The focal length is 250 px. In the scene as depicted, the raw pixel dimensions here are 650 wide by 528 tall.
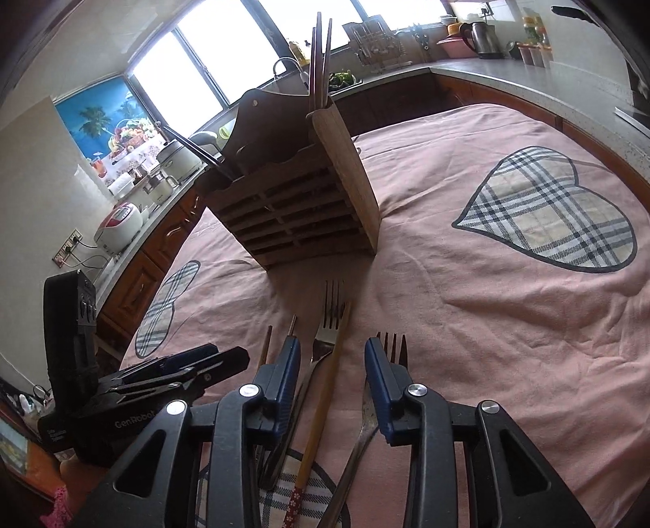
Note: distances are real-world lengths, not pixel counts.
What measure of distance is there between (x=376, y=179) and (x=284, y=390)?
306 millimetres

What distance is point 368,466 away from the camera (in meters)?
0.12

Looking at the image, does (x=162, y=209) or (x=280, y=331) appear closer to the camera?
(x=280, y=331)

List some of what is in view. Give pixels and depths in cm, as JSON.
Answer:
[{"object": "pink cloth", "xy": [467, 325], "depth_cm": 14.6}, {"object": "forks", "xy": [327, 325], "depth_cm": 19.9}]

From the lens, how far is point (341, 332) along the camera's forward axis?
0.612 feet

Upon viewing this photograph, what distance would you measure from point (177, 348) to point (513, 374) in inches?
13.65

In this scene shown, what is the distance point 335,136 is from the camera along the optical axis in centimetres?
17.5

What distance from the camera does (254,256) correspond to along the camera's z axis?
0.926 ft

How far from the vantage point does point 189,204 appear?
3.997 ft

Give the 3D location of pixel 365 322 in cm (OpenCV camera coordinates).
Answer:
(2.6, 3.3, 18.6)

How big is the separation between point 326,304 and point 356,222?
75mm

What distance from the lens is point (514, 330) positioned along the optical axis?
0.13 meters

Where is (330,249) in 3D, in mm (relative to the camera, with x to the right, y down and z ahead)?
(0, -29, 243)

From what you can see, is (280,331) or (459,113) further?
(459,113)

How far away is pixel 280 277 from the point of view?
271mm

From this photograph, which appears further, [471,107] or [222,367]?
[471,107]

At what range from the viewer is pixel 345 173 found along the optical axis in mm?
187

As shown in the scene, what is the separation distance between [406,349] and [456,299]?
0.167 ft
